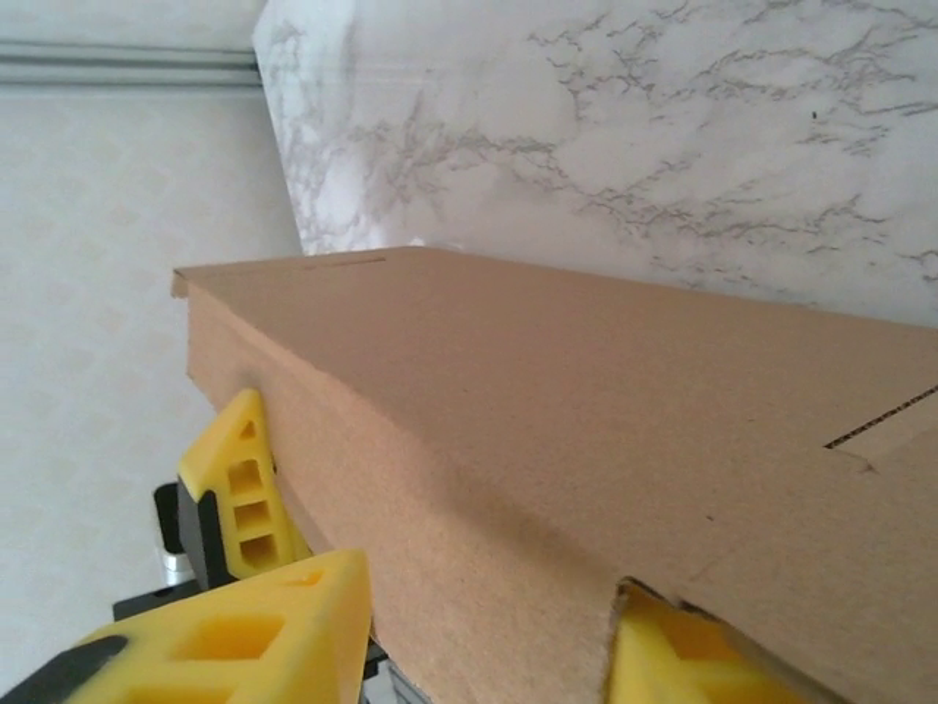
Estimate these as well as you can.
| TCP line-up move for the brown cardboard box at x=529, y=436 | 0.010 metres to the right, 0.015 metres up |
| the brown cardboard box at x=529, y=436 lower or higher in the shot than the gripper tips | higher |
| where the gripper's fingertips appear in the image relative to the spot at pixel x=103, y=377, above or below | below |
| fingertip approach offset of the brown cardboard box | 0.020 metres |
